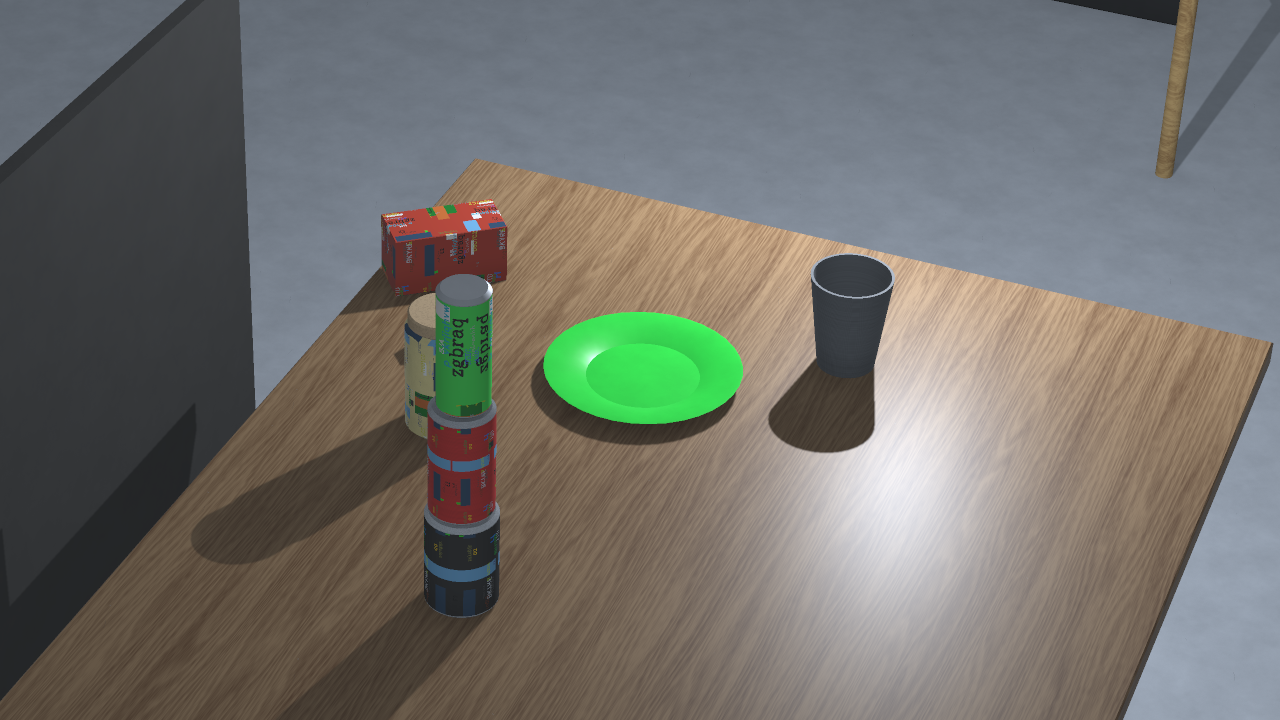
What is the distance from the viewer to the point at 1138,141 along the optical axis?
5.22 meters

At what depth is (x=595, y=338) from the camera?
11.640ft

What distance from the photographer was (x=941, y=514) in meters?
3.32

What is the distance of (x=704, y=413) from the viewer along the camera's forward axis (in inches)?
134.86

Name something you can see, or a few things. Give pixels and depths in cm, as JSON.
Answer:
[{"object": "box", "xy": [443, 245], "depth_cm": 360.5}, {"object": "can", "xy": [461, 466], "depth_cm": 304.5}]

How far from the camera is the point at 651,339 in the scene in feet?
11.67

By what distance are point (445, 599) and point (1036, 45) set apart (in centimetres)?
262.2

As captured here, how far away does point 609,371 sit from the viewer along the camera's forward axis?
138.04 inches

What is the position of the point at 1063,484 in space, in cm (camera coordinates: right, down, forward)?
(44.5, 13.1, 336.7)

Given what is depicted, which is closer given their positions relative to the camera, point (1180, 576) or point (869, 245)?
point (1180, 576)

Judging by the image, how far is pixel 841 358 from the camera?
11.485ft

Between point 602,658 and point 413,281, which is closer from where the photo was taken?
point 602,658

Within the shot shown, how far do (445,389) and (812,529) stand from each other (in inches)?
18.82

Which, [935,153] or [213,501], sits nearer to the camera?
[213,501]

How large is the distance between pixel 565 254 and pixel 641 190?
1338 millimetres

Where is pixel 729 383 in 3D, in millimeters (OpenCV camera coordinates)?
(97, 26, 3478)

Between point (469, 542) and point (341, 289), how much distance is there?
172.5cm

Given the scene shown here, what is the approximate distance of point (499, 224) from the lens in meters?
3.62
